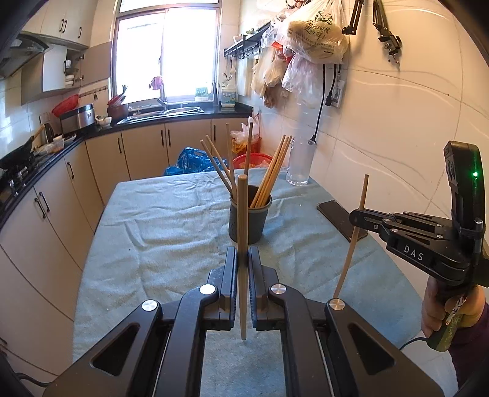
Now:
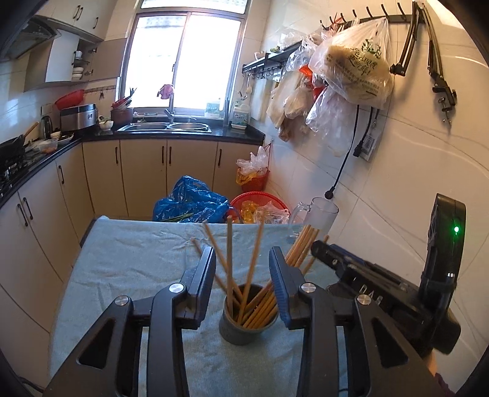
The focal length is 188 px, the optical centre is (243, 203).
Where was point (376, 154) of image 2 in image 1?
[344, 100]
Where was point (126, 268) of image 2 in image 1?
[149, 207]
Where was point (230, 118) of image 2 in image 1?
[219, 99]
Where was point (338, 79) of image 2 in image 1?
[300, 46]
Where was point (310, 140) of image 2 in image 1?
[290, 102]
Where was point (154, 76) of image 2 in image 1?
[143, 71]
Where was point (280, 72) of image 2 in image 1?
[258, 50]
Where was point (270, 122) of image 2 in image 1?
[255, 95]
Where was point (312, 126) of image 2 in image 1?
[287, 88]
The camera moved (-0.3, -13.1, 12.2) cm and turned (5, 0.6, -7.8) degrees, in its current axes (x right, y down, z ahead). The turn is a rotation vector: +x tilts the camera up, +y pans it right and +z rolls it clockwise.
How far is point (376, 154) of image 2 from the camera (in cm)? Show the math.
Match in image 1: (344, 100)
Lens distortion: too large to triangulate
Estimated depth ~ 48.3 cm
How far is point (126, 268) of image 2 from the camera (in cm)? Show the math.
Match in image 1: (149, 207)
Lens distortion: too large to triangulate
Estimated depth ~ 34.7 cm
